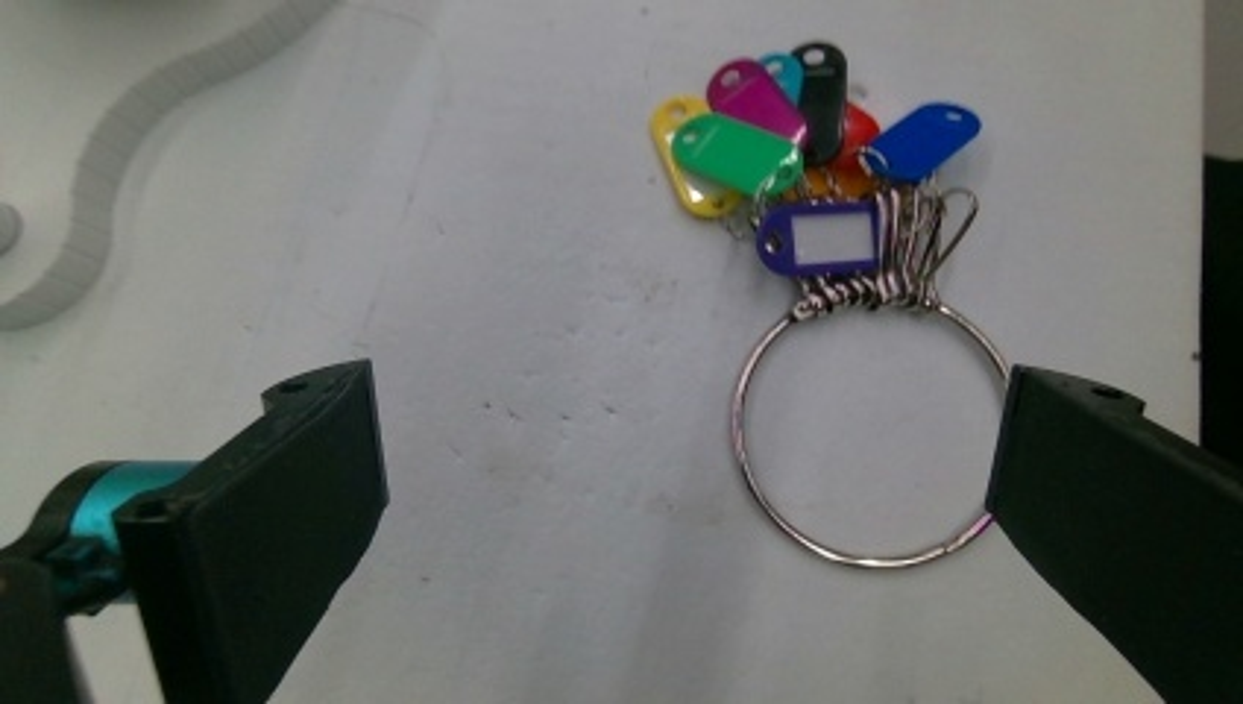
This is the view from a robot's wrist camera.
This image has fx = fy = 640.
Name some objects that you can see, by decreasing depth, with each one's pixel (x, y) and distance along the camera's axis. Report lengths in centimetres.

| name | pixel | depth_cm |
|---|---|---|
| white plastic object | [80, 89] | 21.7 |
| colorful plastic key tag | [743, 89] | 21.6 |
| colorful plastic key tag | [787, 71] | 21.5 |
| colorful plastic key tag | [705, 198] | 21.1 |
| colorful plastic key tag | [860, 127] | 21.0 |
| colorful plastic key tag | [819, 183] | 20.8 |
| colorful plastic key tag | [822, 107] | 20.7 |
| colorful plastic key tag | [927, 136] | 20.3 |
| colorful plastic key tag | [743, 156] | 20.3 |
| colorful plastic key tag | [825, 239] | 19.6 |

